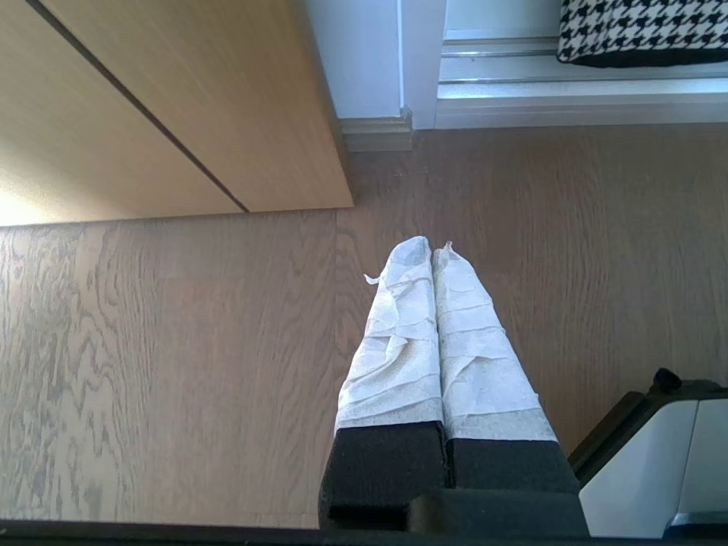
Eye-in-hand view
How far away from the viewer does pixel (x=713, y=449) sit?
Maybe 43 cm.

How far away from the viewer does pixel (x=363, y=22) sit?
Maybe 52 cm.

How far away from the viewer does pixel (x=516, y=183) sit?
Maybe 76 cm.

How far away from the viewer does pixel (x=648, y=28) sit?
Maybe 61 cm.

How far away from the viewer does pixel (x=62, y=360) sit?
Maybe 75 cm.

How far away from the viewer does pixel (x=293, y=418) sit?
Maybe 71 cm.

